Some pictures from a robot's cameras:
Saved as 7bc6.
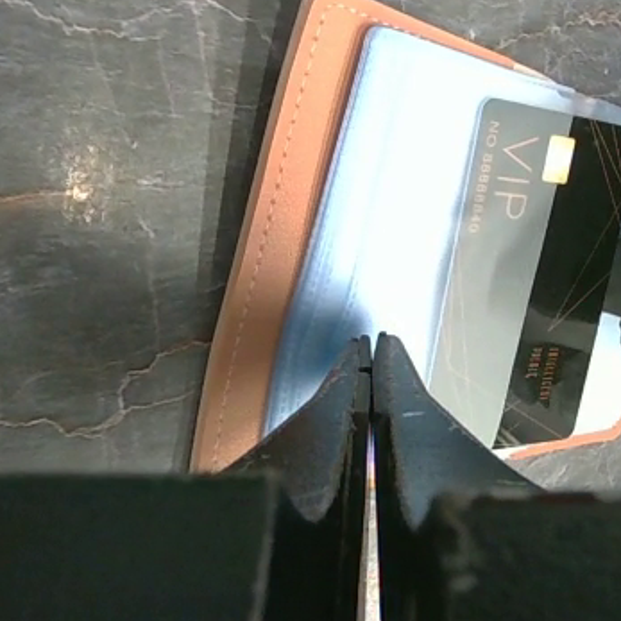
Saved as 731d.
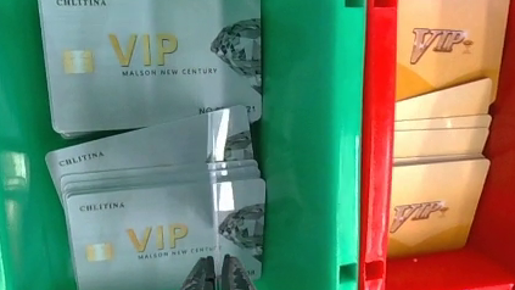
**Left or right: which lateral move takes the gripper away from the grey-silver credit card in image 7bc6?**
left

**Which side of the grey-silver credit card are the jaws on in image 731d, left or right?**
right

